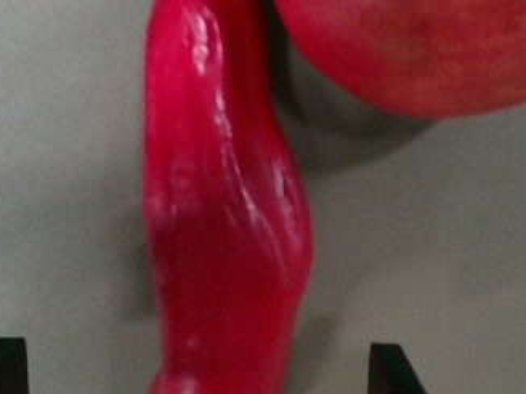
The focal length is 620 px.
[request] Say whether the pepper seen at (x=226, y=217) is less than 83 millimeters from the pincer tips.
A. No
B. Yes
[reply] B
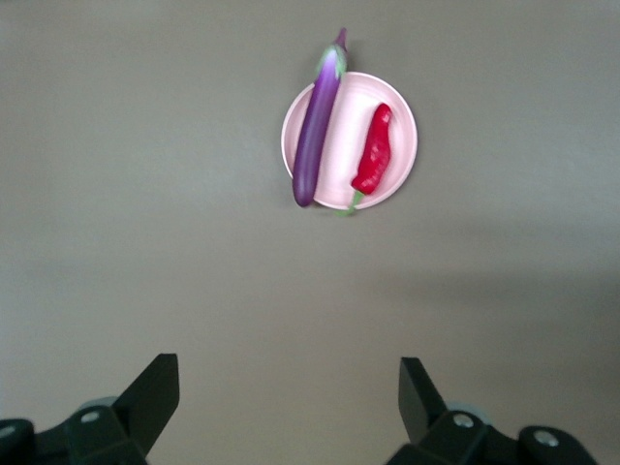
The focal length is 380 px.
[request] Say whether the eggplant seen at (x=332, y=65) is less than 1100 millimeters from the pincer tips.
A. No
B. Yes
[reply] B
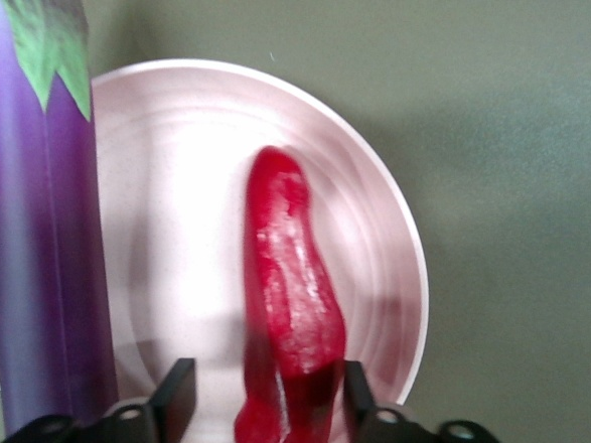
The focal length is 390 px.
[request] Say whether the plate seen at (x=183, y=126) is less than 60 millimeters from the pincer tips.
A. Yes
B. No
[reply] B
